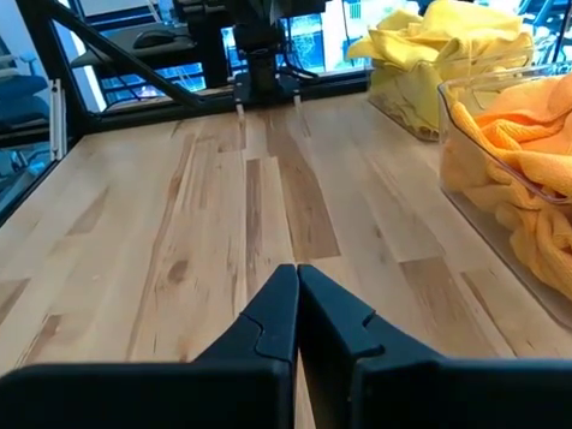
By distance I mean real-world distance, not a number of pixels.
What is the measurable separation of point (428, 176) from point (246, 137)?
289 mm

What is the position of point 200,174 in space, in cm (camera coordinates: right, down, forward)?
(-12.0, -5.5, 53.5)

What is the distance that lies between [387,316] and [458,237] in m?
0.121

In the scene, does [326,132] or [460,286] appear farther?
[326,132]

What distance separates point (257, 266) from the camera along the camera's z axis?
0.363 metres

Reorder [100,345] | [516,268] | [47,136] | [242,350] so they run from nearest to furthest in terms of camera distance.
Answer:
[242,350] → [100,345] → [516,268] → [47,136]

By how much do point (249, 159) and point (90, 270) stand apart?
26.5 centimetres

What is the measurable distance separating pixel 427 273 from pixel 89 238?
358mm

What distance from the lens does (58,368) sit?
0.111ft

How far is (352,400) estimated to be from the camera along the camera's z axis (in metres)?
0.061

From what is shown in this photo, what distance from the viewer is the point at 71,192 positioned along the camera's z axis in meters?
0.536

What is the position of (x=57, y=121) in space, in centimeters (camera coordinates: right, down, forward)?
(-40.5, -16.4, 66.3)

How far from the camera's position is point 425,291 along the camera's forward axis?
12.48 inches

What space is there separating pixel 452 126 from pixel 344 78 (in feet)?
1.471

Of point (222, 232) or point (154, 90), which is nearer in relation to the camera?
point (222, 232)

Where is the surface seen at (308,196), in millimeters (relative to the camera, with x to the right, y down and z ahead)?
(25, -21, 455)

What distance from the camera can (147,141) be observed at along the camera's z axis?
0.668 m

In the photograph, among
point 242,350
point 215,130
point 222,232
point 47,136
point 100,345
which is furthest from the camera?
point 47,136

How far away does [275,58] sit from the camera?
0.705 metres

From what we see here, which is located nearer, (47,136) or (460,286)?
(460,286)

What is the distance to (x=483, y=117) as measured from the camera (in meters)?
0.356

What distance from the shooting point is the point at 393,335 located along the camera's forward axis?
6.7cm

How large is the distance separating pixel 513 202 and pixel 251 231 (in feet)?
0.771
